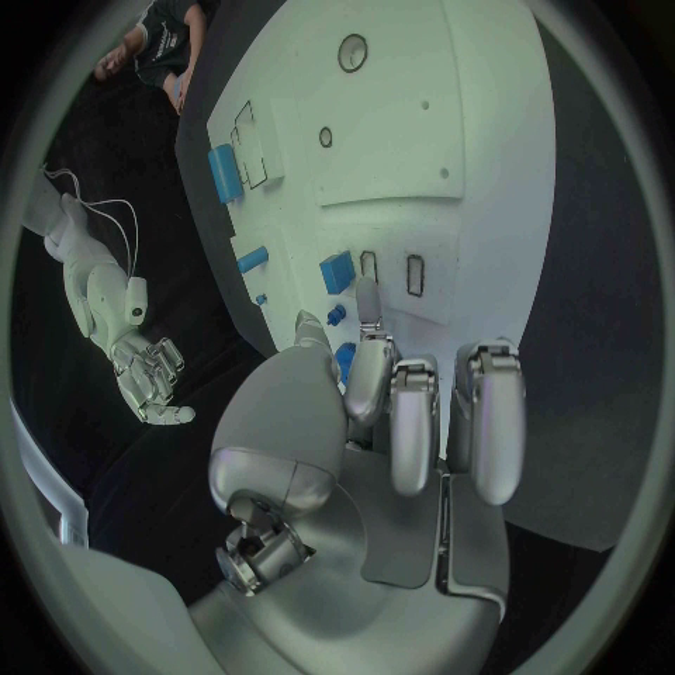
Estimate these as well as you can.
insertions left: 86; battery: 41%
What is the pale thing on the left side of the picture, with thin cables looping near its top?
It is a robot arm with a jointed hand at its end.
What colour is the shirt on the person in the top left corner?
Black or very dark
the depth at the point at column 393, row 162?
around 9 cm
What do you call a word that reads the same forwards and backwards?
A word that reads the same in both directions is called a palindrome.
distance camera the point at column 378, row 225
around 12 cm
What is the distance between the camera and the block at column 338, row 272?
around 14 cm
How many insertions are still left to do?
There are 86 insertions left to do.
What distance is there between the point at column 242, row 373 and the block at column 338, row 272?
around 88 cm
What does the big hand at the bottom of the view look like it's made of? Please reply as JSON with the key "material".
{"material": "smooth silver-grey metal or metallic-looking plastic"}
